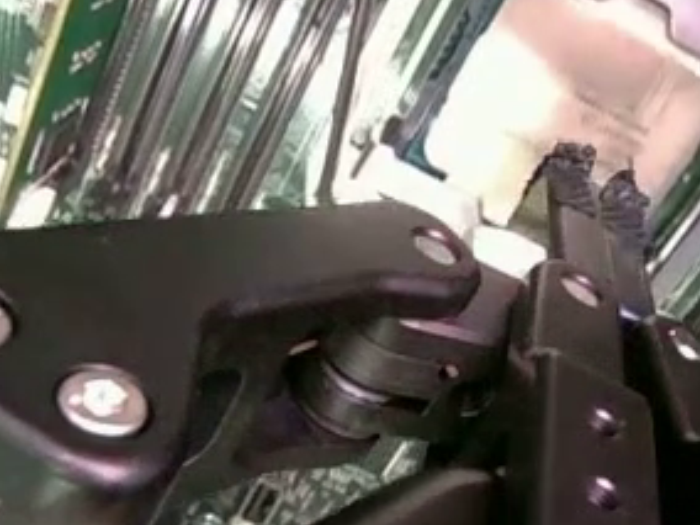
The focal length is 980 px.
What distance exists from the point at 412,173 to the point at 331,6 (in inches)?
1.29

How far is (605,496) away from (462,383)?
0.033 meters

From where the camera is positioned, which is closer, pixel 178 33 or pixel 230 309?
pixel 230 309

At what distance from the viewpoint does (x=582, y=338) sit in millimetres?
109

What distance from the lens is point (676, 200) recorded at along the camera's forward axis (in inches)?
6.94

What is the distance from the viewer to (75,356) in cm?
7.6

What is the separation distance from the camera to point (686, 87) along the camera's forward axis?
16.3 centimetres

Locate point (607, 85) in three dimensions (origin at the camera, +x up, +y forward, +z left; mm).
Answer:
(31, 165, -44)

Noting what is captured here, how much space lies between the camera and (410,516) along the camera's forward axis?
0.080m

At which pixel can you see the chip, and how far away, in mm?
(563, 77), 165 mm

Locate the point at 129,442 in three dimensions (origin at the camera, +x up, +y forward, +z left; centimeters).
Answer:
(-1.3, 7.1, 1.5)

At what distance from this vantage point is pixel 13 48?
187 mm

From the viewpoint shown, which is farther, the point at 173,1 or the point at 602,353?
the point at 173,1

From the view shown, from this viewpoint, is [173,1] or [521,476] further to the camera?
[173,1]

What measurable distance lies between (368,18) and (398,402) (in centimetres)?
8.4

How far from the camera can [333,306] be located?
0.329 ft

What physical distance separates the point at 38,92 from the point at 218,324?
8.0 cm

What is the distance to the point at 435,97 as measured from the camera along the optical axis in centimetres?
17.4
